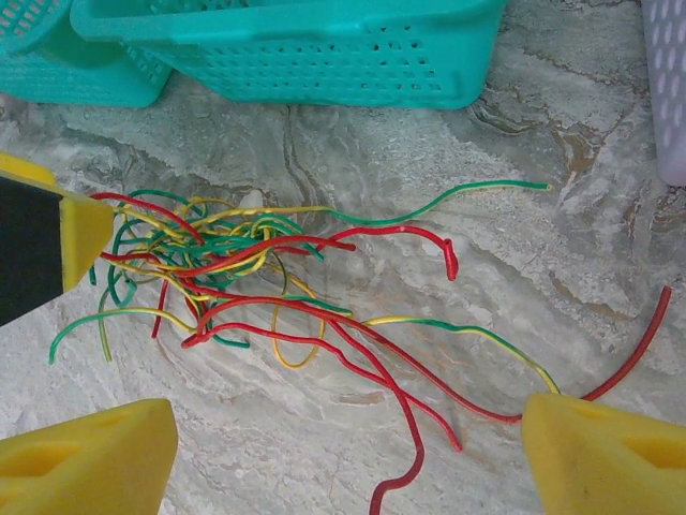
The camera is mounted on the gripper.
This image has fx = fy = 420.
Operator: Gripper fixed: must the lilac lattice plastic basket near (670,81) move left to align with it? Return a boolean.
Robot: True
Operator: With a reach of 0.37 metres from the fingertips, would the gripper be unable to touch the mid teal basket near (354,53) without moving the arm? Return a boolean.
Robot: False
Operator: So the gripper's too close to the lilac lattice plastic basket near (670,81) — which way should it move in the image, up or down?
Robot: Down.
